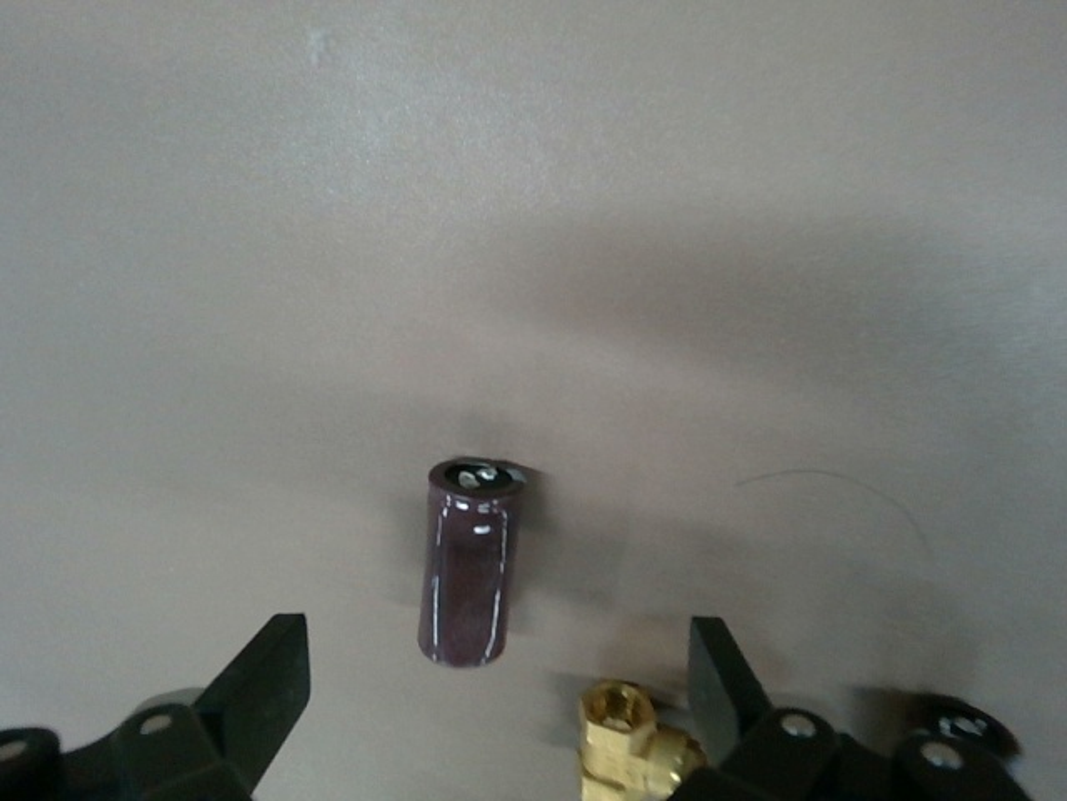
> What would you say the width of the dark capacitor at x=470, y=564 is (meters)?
Around 0.027 meters.
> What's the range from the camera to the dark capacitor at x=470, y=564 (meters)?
Around 0.194 meters.
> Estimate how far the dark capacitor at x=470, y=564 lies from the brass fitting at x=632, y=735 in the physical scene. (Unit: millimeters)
Around 79 millimeters.
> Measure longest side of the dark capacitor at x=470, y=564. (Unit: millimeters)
Around 66 millimeters.
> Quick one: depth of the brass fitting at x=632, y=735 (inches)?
Around 8.2 inches.
